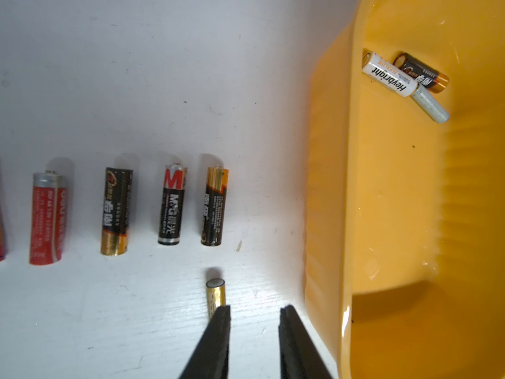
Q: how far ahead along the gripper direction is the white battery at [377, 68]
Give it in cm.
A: approximately 12.7 centimeters
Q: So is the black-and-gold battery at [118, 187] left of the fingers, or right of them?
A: left
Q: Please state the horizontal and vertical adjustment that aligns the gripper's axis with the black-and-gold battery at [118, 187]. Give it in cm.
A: left by 8.1 centimeters, up by 3.2 centimeters
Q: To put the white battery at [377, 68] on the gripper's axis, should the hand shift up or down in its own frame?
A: up
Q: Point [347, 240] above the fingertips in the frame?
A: yes
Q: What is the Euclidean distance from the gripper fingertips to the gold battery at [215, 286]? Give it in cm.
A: approximately 6.1 centimeters
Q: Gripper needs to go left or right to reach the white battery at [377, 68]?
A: right
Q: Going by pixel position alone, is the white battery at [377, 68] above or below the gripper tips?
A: above
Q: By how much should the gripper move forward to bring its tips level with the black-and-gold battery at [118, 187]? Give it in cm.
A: approximately 5.2 centimeters
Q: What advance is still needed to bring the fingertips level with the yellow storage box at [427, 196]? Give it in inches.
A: approximately 4.6 inches
